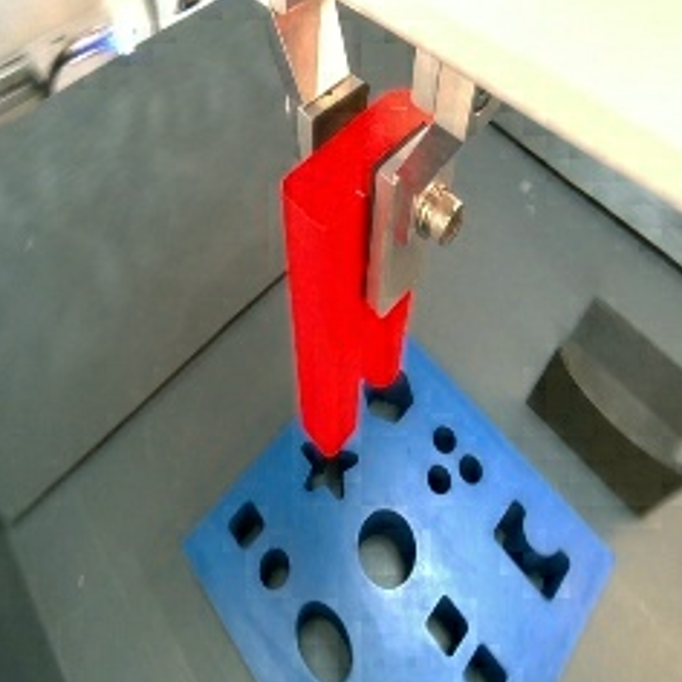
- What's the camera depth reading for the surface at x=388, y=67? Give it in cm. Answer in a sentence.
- The surface at x=388, y=67 sits about 54.1 cm away.
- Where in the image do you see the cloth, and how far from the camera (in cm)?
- I can't find the cloth in this picture.
